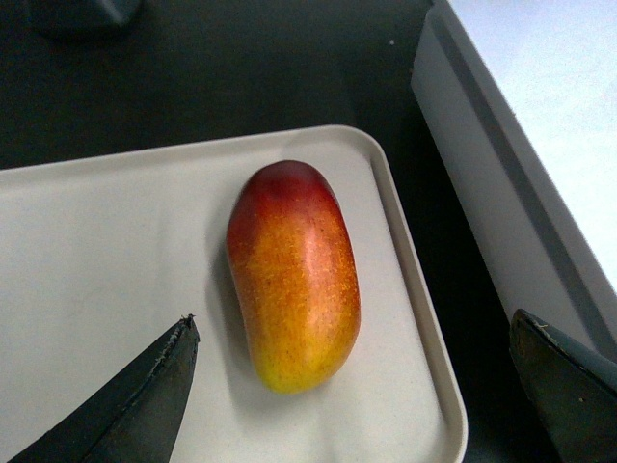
- How wide is the dark red mango where the fingers would close on it?
- 0.055 m.
- The beige tray is how far from the camera?
- 0.233 m.
- Say how far the dark red mango is from the beige tray.
- 0.130 m.
- How long would the dark red mango be if I held it up to a ruler?
- 0.107 m.
